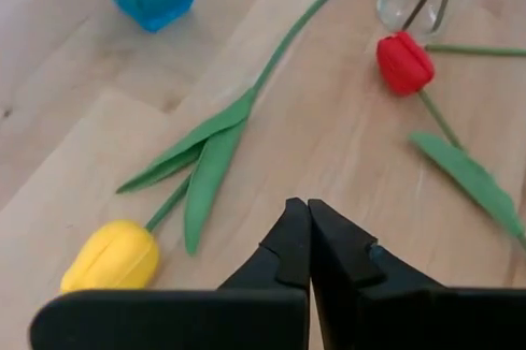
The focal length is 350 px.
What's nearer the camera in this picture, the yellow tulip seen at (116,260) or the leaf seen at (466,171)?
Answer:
The yellow tulip.
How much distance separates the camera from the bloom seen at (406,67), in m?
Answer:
0.236m.
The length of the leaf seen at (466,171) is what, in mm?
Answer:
87mm.
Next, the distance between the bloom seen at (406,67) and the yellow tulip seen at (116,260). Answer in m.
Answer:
0.211m.
